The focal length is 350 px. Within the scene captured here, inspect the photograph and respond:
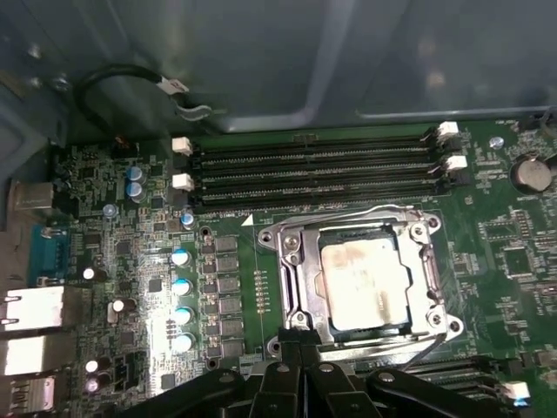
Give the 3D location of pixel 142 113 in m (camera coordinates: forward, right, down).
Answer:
(0.176, -0.070, -0.051)

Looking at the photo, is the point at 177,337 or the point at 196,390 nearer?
the point at 196,390

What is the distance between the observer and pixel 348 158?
7.89 inches

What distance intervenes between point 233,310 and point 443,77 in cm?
15.8

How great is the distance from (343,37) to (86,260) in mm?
165

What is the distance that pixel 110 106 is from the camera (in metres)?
0.17

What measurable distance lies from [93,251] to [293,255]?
0.11m

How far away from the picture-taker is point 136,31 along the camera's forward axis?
13.0 cm

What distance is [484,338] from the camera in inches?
7.16

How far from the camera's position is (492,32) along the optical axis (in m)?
0.14

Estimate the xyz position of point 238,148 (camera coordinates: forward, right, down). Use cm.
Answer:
(19.7, -2.3, -3.7)

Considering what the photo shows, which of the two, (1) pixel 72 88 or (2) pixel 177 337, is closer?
(1) pixel 72 88

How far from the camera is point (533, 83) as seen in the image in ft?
0.61

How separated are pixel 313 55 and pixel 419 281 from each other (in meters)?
0.12

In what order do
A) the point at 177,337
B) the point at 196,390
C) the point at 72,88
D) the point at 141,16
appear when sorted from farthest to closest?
the point at 177,337 → the point at 72,88 → the point at 141,16 → the point at 196,390

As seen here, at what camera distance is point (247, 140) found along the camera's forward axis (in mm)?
202

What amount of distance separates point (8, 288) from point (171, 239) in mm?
73

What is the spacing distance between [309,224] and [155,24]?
11.6cm

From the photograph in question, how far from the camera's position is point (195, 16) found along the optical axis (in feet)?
0.42

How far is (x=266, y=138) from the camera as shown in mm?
203

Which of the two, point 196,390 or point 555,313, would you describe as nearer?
point 196,390

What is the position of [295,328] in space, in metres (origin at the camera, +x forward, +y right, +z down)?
(0.171, 0.009, 0.057)

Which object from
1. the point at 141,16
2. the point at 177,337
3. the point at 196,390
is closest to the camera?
the point at 196,390
